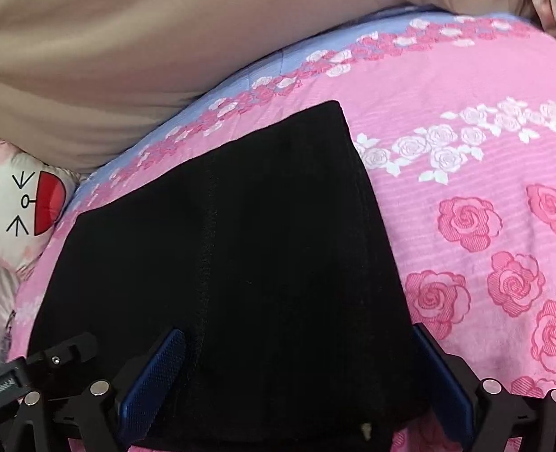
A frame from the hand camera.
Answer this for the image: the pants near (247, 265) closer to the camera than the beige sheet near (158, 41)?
yes
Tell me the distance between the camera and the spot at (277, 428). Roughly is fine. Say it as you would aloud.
seven centimetres
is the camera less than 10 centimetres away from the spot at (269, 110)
no
